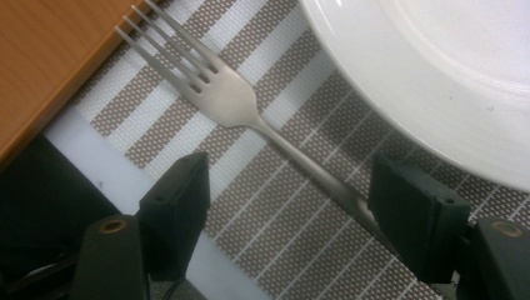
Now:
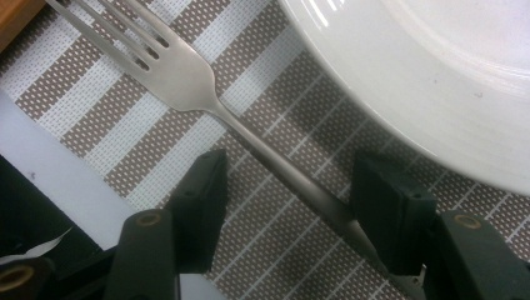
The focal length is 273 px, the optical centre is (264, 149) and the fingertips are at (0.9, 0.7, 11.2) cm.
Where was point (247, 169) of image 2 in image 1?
[284, 178]
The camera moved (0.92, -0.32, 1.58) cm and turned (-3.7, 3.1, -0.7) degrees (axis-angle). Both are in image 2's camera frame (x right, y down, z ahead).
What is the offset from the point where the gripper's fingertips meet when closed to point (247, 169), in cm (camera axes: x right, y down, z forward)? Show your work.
Same point in image 1: (284, 178)
Lens distortion: small
Without the rotation = (284, 178) rotated by (3.7, -3.1, 0.7) degrees = (269, 160)
Disparity in x = 269 - 247 = 22 px
Pixels from centre = 269 - 264 = 5 px
Depth = (focal length * move right - pixels from centre * move ahead) / disparity = (273 * 0.92 - 5 * 1.58) / 22 = (251.16 - 7.9) / 22 = 243.26 / 22 = 11.1 cm
Right of the camera = (x - centre x) * depth / focal length = (247 - 264) * 11.1 / 273 = -0.7 cm
Down from the camera = (y - centre y) * depth / focal length = (169 - 149) * 11.1 / 273 = 0.8 cm
From the fingertips = (right, down, depth) - fingertips = (-0.7, 0.8, 11.1) - (0.9, 0.7, 11.2) = (-1.6, 0.1, -0.1) cm
Would closing now pinch that exact spot? yes
